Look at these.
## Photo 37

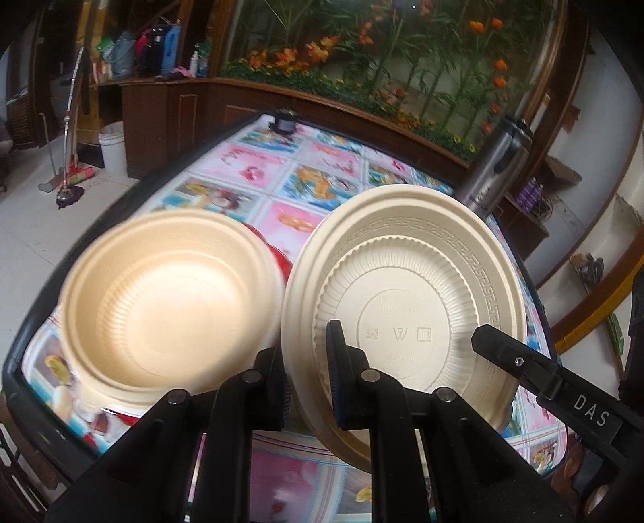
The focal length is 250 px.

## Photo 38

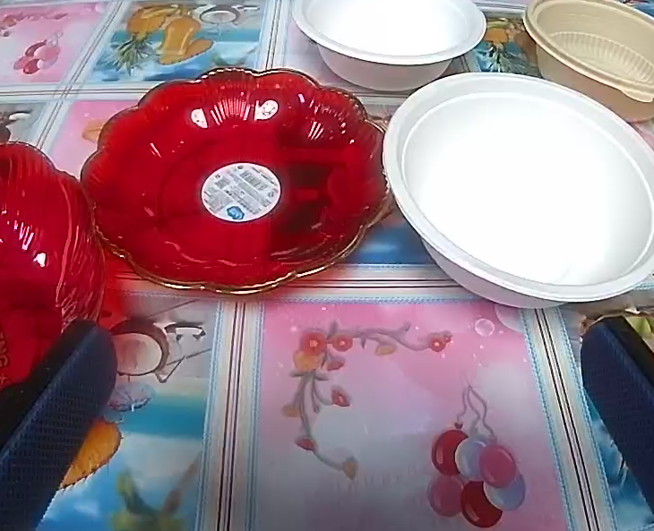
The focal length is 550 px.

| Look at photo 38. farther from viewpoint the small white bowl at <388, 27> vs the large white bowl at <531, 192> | small white bowl |
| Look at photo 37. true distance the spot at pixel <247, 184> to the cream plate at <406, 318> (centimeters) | 31 |
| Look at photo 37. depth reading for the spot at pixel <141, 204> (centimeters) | 28 |
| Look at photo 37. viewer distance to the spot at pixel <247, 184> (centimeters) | 36 |
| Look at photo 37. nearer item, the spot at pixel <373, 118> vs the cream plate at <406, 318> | cream plate at <406, 318> |
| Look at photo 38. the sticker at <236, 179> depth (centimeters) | 31 |
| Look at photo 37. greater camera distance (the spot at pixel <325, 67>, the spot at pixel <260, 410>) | spot at pixel <325, 67> |
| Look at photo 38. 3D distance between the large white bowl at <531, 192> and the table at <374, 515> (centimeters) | 20 |
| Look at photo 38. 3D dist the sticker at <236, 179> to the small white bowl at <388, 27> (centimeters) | 18 |
